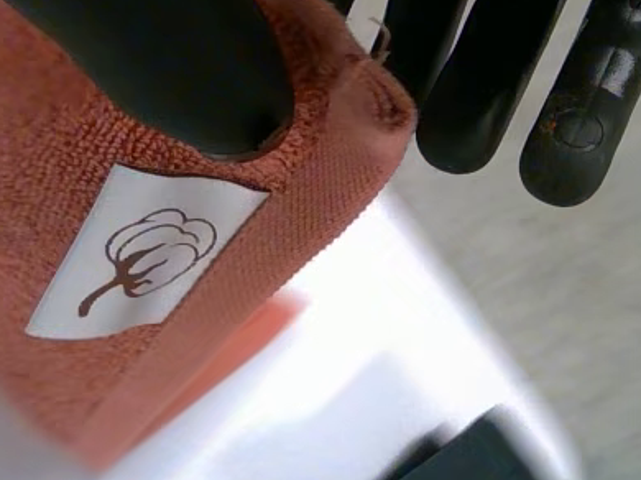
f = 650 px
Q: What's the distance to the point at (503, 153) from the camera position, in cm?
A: 58.1
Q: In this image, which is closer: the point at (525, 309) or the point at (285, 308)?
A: point at (285, 308)
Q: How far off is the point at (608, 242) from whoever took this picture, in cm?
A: 56.8
